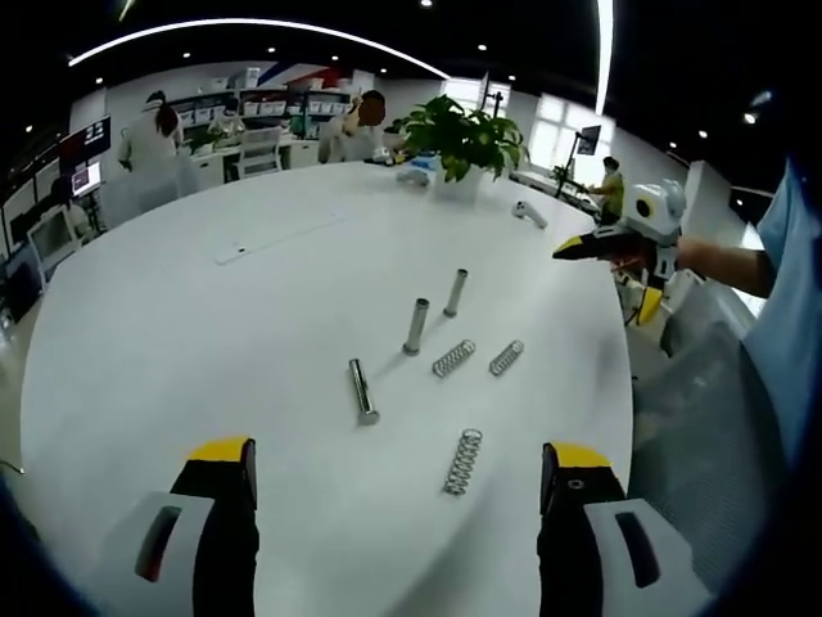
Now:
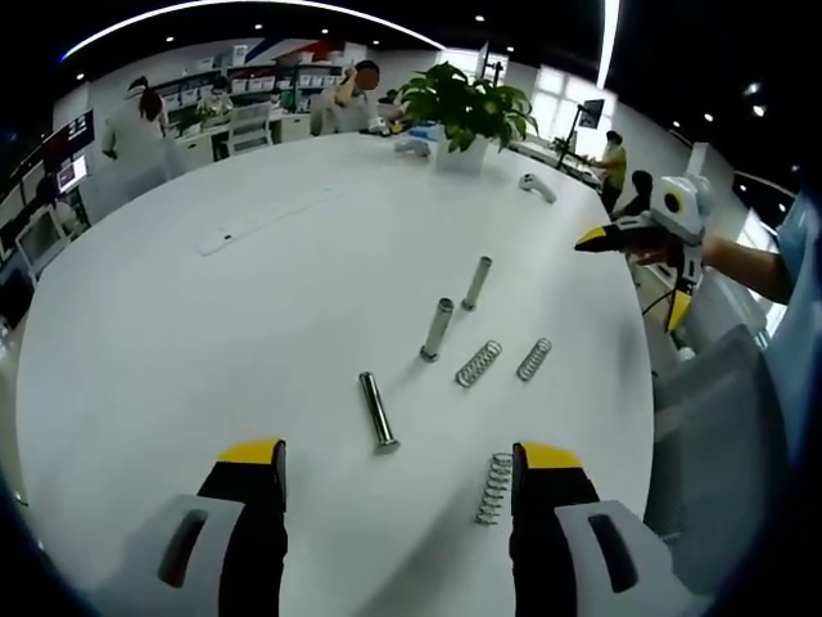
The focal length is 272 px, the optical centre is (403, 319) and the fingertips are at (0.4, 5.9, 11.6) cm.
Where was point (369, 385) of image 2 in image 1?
[357, 369]
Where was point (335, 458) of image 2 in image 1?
[323, 427]
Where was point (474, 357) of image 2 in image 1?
[450, 353]
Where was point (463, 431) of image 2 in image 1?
[436, 412]
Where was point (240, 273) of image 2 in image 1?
[251, 281]
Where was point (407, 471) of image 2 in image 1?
[385, 441]
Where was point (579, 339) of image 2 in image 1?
[555, 343]
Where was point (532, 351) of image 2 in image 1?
[505, 351]
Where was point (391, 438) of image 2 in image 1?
[372, 410]
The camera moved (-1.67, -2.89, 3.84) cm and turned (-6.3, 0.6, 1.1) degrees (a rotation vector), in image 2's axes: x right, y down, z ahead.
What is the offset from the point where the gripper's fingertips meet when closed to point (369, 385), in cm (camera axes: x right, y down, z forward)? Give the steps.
Same point in image 1: (357, 369)
Lens distortion: small
With the camera's turn undone = (357, 369) rotated by (6.3, -0.6, -1.1) degrees = (355, 340)
Shift in y = 340 - 385 = -45 px
Pixels from centre = 340 - 319 = 21 px
Depth = (focal length * move down - pixels from centre * move ahead) / shift = (272 * (-2.89) - 21 * 3.84) / (-45) = (-786.08 - 80.64) / (-45) = -866.72 / (-45) = 19.3 cm
Right of the camera = (x - centre x) * depth / focal length = (369 - 403) * 19.3 / 272 = -2.4 cm
Down from the camera = (y - centre y) * depth / focal length = (385 - 319) * 19.3 / 272 = 4.7 cm
Offset = (right, down, depth) - fingertips = (-2.4, 4.7, 19.3) - (0.4, 5.9, 11.6) = (-2.8, -1.2, 7.7) cm
Between the fingers? no
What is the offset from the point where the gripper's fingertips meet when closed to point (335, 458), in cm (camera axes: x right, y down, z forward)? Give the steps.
Same point in image 1: (323, 427)
Lens distortion: too large to triangulate
Depth by eye ≈ 15.6 cm
Right of the camera ≈ -4.4 cm
Down from the camera ≈ 9.0 cm
Offset = (right, down, depth) - fingertips = (-4.4, 9.0, 15.6) - (0.4, 5.9, 11.6) = (-4.8, 3.1, 4.0) cm
Between the fingers? no
